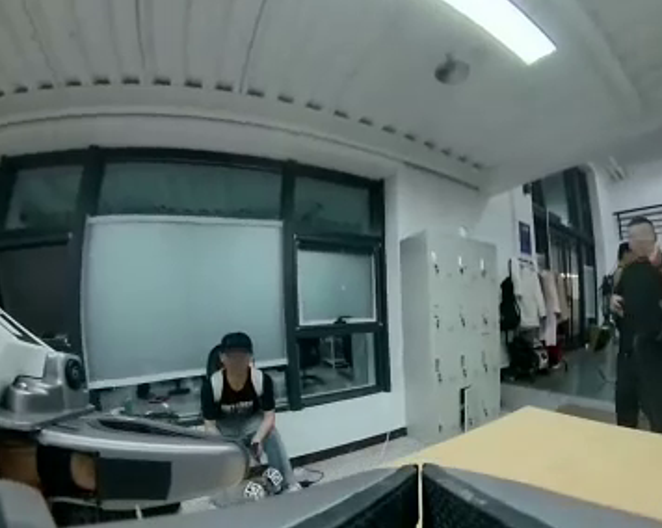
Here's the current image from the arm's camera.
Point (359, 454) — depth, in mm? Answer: 1942 millimetres
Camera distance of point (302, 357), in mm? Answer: 2432 millimetres
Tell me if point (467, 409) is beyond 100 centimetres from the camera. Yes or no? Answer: yes
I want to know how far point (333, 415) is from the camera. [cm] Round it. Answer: 224 centimetres
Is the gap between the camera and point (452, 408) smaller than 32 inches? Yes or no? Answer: no
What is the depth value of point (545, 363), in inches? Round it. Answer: 99 inches
